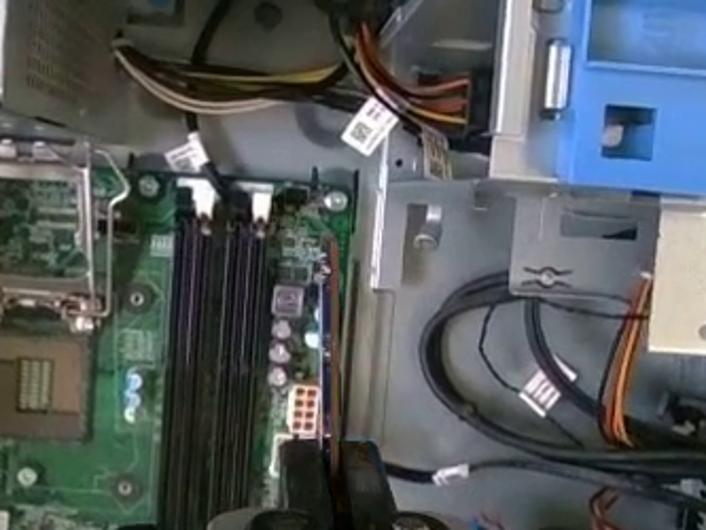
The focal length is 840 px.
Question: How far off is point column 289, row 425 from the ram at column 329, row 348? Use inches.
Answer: About 1.3 in

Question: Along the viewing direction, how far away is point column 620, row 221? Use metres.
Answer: About 0.293 m

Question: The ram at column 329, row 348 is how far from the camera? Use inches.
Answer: About 12.8 in

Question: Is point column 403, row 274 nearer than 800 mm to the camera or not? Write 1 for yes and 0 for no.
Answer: 1

